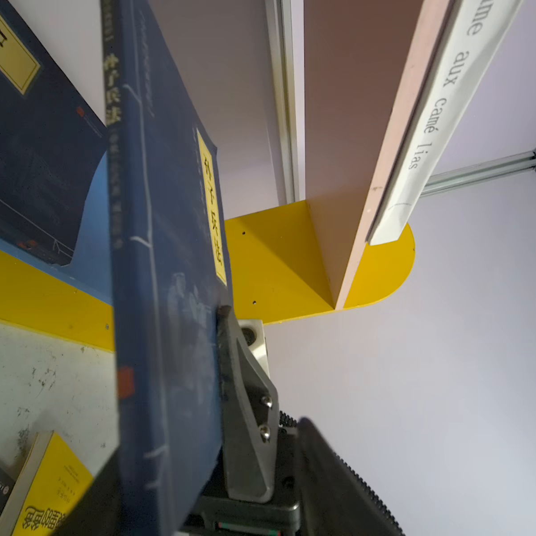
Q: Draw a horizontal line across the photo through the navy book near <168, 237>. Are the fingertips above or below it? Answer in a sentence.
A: The fingertips appear below the navy book near <168, 237> in the photo.
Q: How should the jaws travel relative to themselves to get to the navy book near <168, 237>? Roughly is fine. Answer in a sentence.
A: The move that takes the tool tip to the navy book near <168, 237>, in its own frame, is 2 centimeters to the left, 5 centimeters up and 3 centimeters forward.
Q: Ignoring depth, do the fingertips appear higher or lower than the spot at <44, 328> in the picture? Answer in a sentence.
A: The fingertips are lower in the picture.
